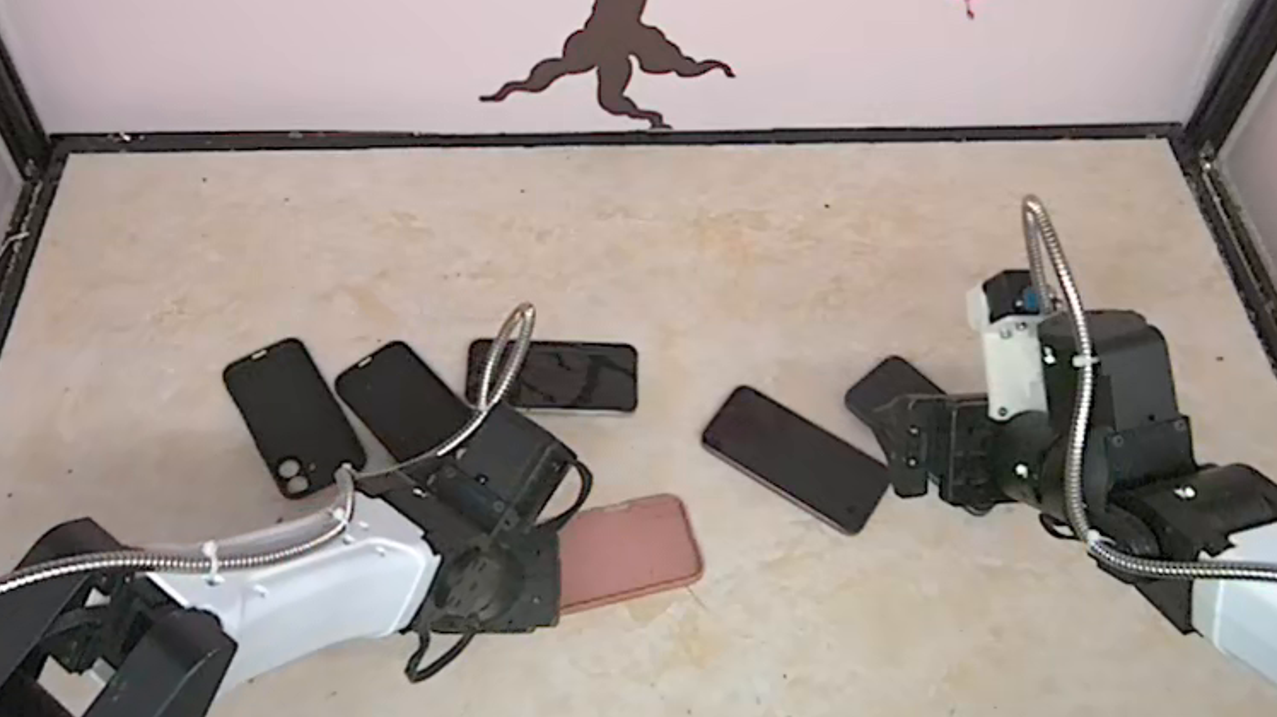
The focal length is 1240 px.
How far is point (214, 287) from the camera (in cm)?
112.6
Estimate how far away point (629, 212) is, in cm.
118.9
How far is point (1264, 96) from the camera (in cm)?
120.5
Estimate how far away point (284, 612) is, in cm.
54.7
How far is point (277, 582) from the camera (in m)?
0.543
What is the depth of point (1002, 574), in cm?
94.4
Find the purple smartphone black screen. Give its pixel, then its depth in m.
(803, 456), 1.017 m
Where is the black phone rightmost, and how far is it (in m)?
(890, 381), 1.053 m
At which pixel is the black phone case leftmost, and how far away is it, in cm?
(284, 405), 103.5 cm
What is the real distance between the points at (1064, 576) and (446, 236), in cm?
59.9
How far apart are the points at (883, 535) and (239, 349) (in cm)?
55.7
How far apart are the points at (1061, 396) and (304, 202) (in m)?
0.738
